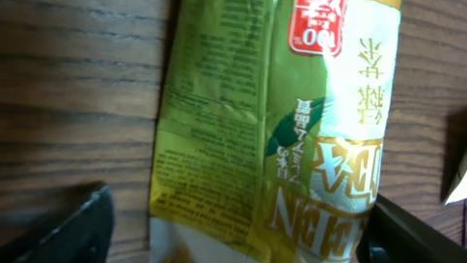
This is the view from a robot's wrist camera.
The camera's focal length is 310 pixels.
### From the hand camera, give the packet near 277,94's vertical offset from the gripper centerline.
up 0.038 m

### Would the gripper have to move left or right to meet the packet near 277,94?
right

